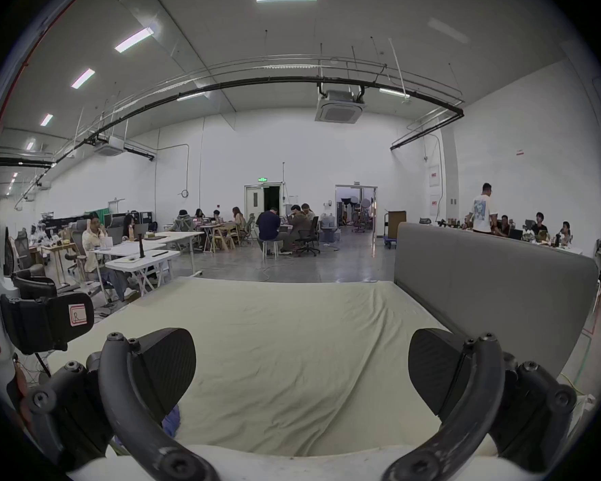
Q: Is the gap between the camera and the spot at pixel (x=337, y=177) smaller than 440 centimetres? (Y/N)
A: N
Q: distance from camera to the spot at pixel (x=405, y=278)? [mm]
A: It's about 1316 millimetres away.
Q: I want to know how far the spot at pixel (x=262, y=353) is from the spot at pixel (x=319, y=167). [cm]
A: Looks like 716.7 centimetres.
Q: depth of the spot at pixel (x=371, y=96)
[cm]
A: Roughly 530.2 centimetres from the viewpoint.
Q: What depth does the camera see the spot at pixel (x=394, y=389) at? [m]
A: That's 0.493 metres.
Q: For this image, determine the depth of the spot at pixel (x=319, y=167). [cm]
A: About 705.4 centimetres from the camera.
